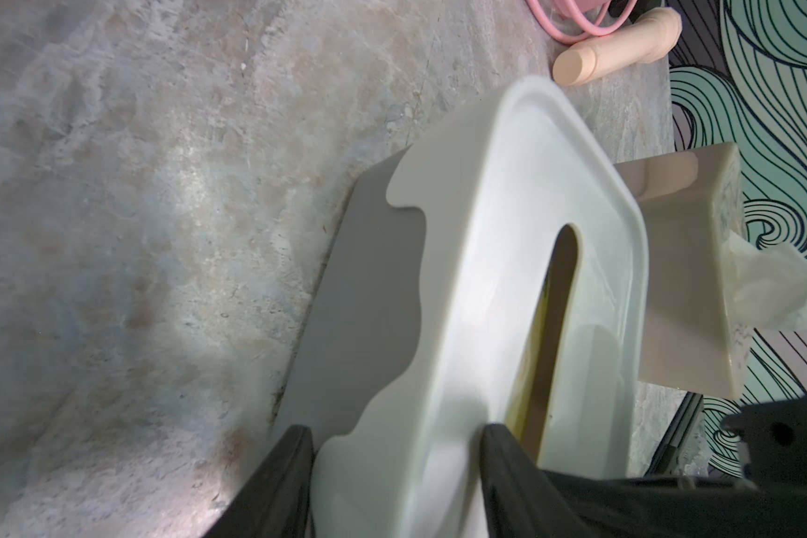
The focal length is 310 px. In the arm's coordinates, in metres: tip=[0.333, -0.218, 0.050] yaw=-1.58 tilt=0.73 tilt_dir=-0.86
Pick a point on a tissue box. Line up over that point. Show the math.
Tissue box: at (534, 180)
Spot straight below the gripper: (394, 441)
Error right in the image ~ 0.043 m
Error up in the image ~ 0.075 m
Image right, in the arm's axes = (cos(yaw), sin(yaw)) = (cos(-1.58), sin(-1.58)) = (-0.009, -1.000)
Image up, in the arm's axes = (-sin(yaw), cos(yaw)) = (1.000, -0.009)
Move = error right * image right + error up * image up = 0.043 * (-0.009, -1.000) + 0.075 * (1.000, -0.009) = (0.075, -0.044) m
New position = tip + move = (0.333, -0.218) + (0.075, -0.044) = (0.408, -0.262) m
Distance to move = sqrt(0.075**2 + (-0.044)**2) = 0.087 m
Lined up already (within 0.02 m)? 0.087 >= 0.02, so no
